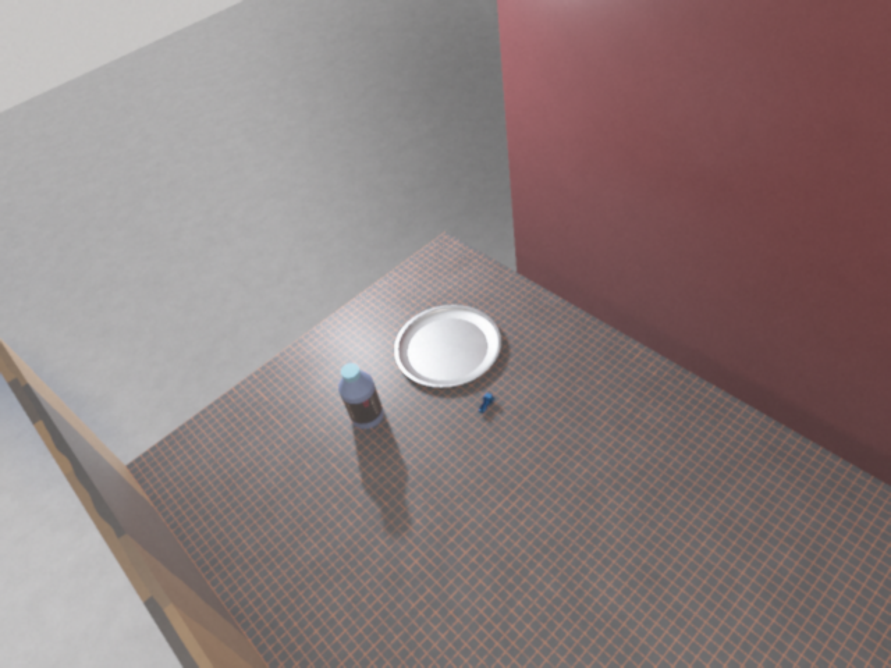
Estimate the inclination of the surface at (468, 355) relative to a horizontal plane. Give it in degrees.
~0°
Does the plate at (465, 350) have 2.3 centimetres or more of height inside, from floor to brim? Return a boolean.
false
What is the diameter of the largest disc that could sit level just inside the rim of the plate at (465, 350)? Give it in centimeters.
~19.2 centimetres
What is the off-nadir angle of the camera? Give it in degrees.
~42°
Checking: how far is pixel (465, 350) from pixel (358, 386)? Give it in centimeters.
~24.3 centimetres
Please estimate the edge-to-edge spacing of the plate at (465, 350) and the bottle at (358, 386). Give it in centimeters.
~7.0 centimetres
